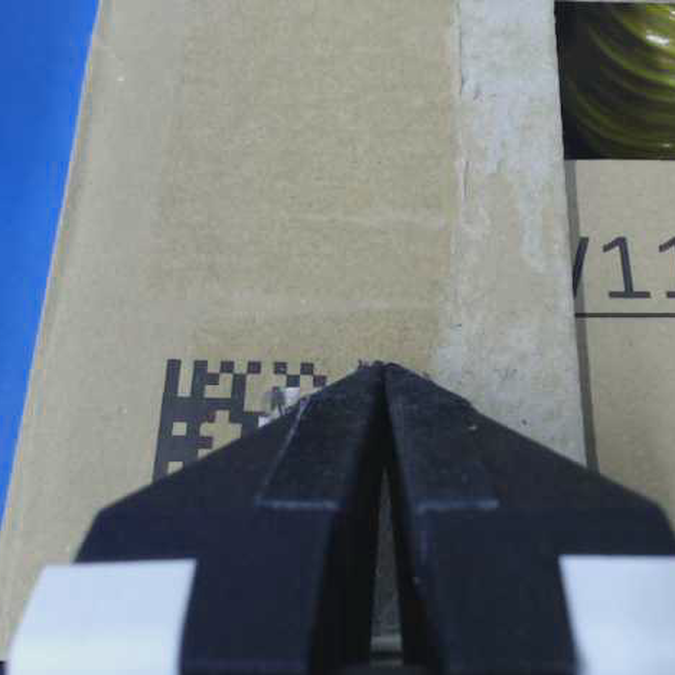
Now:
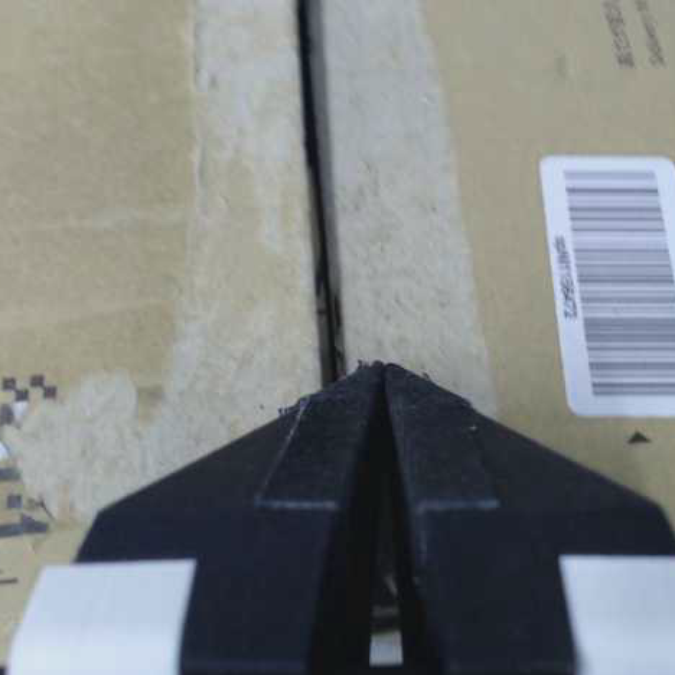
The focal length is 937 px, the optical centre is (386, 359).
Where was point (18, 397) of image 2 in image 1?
[289, 382]
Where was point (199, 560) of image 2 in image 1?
on the gripper
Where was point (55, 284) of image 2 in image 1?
[323, 276]
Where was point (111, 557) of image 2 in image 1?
on the gripper
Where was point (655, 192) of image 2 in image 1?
out of view
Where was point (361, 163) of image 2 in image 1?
[622, 192]
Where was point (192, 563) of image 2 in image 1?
on the gripper
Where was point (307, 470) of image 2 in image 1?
on the gripper
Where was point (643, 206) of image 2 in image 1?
out of view
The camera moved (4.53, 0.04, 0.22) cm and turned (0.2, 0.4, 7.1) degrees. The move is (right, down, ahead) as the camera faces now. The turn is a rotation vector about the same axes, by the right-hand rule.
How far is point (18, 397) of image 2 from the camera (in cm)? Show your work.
In image 1: (289, 382)
Lens distortion: small
Without the rotation = (289, 382) rotated by (-0.2, -0.4, -7.1) degrees = (286, 398)
Shift in x = 286 − 18 = 268 px
Pixels from centre = 286 − 386 = -100 px
Depth = (focal length × move right − pixels from centre × move ahead) ÷ shift = (937 × 4.53 − (-100) × 0.22) ÷ 268 = (4244.61 − (-22)) ÷ 268 = 4266.61 ÷ 268 = 15.9 cm
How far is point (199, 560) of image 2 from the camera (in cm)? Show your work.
In image 1: it moves with the camera, so can't triangulate
Estimated depth ≈ 8.6 cm
